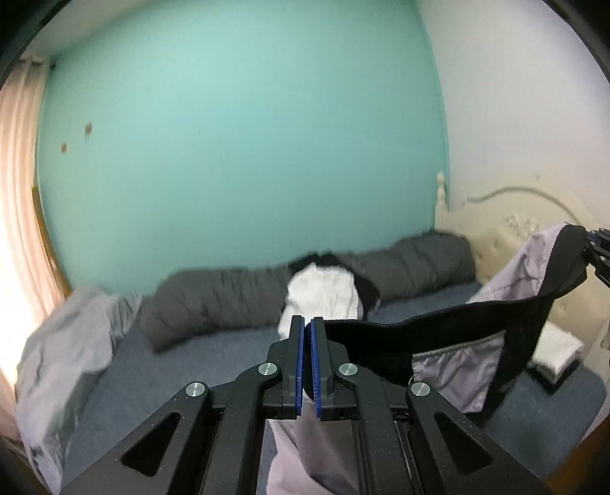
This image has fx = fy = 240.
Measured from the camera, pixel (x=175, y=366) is 750 mm away.
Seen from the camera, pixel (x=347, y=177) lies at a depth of 1157 mm.
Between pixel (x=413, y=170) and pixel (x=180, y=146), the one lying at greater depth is pixel (x=413, y=170).
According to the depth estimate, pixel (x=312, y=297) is 976 mm from the camera.
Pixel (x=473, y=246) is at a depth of 1050 mm.
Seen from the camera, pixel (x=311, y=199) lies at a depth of 1167 mm.
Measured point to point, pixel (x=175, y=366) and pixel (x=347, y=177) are 1187 mm apart.
